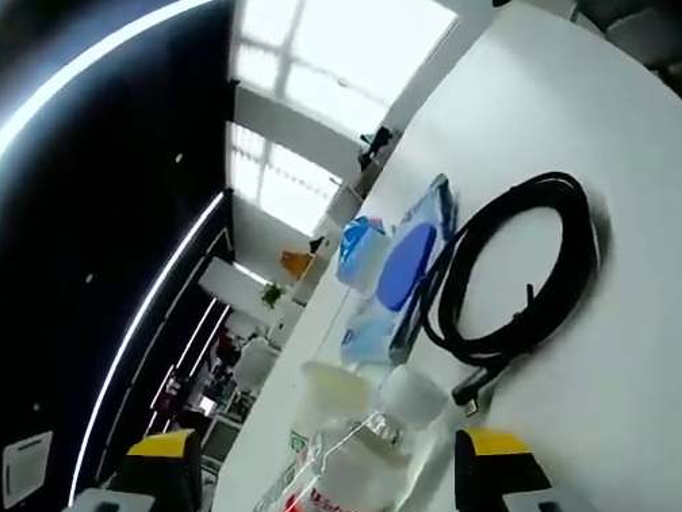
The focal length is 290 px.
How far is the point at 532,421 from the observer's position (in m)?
0.084

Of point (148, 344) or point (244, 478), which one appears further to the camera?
point (148, 344)

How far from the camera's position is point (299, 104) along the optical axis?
2.737 m

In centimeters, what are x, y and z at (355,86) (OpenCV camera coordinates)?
(13.8, -157.8, 229.7)

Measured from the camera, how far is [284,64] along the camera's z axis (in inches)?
92.18

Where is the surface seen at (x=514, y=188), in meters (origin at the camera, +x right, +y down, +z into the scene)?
(0.128, -0.054, 0.180)

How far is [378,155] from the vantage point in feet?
8.062

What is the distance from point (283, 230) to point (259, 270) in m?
1.029

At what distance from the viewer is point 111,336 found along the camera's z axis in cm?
283.0

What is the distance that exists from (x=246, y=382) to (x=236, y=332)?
231.0cm

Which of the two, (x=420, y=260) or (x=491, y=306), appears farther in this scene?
(x=420, y=260)

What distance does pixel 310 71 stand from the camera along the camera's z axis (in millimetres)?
2323

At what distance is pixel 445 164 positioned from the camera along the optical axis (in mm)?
442

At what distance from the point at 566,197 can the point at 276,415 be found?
0.605 metres

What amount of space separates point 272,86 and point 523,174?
3.136m

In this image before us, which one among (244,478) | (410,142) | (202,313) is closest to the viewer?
(244,478)

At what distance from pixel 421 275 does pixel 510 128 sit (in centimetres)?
21.4

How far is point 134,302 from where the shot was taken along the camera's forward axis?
3.206 m

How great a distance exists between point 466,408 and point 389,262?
0.238 metres

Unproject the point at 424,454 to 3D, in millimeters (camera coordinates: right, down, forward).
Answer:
(49, 109, 127)

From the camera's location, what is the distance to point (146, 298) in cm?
332.9

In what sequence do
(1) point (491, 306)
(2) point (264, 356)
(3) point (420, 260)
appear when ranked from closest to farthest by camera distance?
1. (1) point (491, 306)
2. (3) point (420, 260)
3. (2) point (264, 356)
